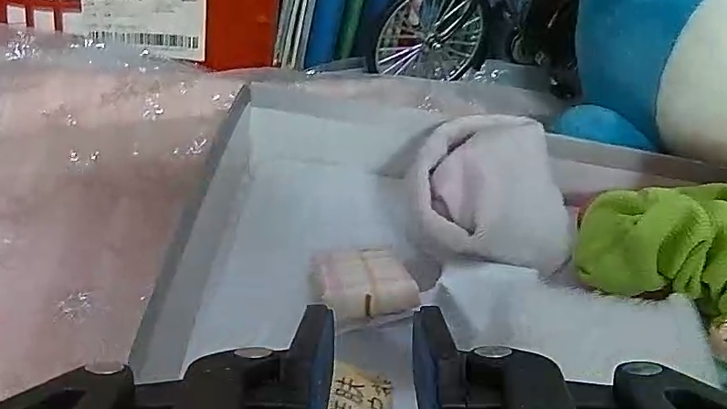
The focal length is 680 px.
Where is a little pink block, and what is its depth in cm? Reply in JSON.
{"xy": [366, 281], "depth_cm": 20.2}
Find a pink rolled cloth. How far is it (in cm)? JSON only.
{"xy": [489, 190], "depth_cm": 21.1}
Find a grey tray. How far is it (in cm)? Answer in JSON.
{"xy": [193, 240], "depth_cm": 18.9}
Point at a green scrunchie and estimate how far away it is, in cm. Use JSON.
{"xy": [695, 263], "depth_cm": 18.2}
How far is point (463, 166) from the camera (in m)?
0.219
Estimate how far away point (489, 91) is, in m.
0.342
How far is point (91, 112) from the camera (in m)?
0.265
